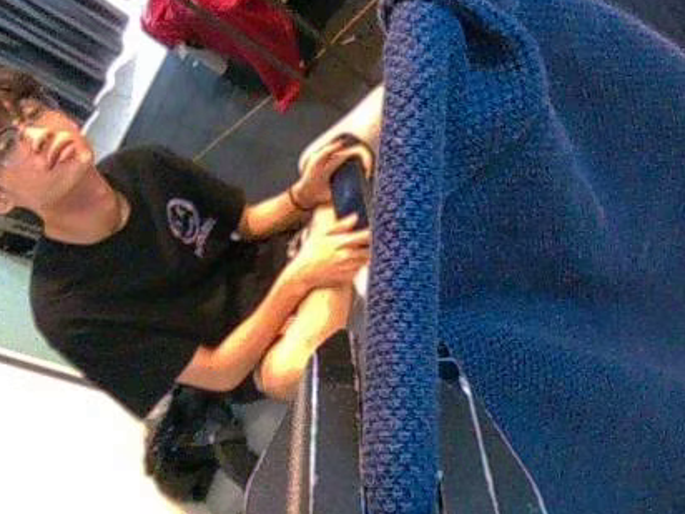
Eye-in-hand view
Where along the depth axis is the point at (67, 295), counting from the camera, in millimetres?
1039mm

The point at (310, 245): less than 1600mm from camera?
yes

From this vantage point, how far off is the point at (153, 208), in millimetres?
1103mm

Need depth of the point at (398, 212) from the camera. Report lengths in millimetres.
76mm

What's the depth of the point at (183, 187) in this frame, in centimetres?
116.0cm

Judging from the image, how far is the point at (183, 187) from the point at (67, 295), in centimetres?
26.6cm

